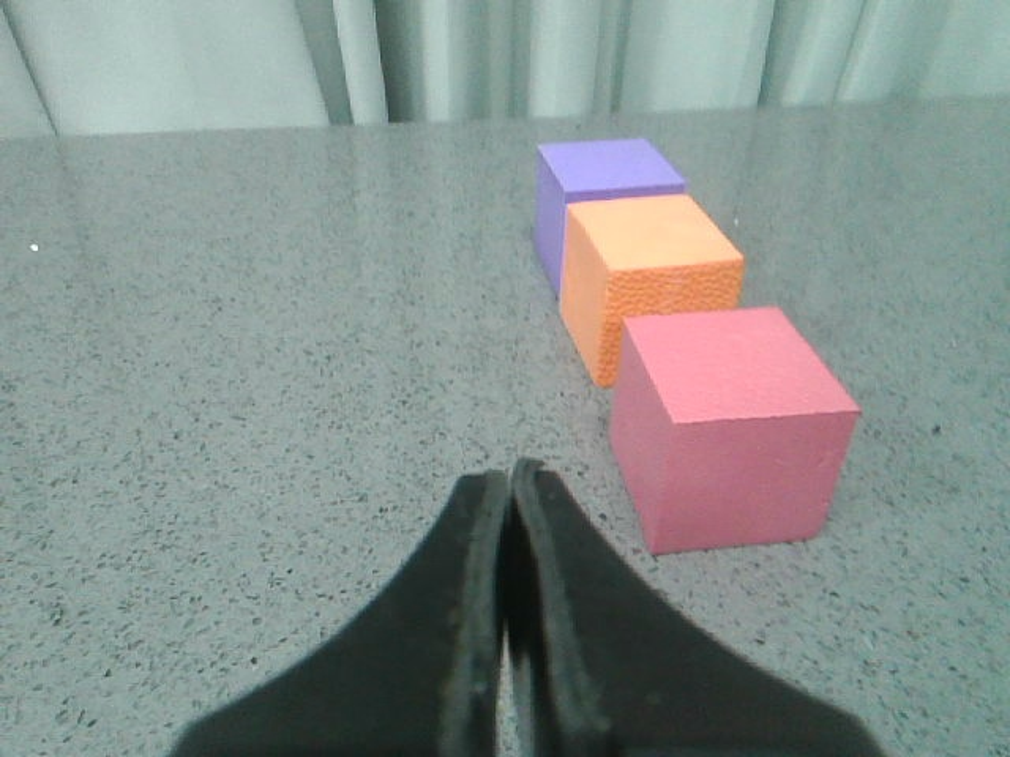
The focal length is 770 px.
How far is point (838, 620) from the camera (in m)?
0.24
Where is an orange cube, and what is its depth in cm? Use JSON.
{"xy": [643, 256], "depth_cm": 31.6}
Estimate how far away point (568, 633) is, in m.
0.07
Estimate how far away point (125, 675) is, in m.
0.23
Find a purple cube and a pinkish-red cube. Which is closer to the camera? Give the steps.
Purple cube: pixel (605, 169), depth ≈ 39.2 cm
Pinkish-red cube: pixel (731, 418), depth ≈ 23.4 cm
Depths: 23.4 < 39.2
Closer to the camera: pinkish-red cube
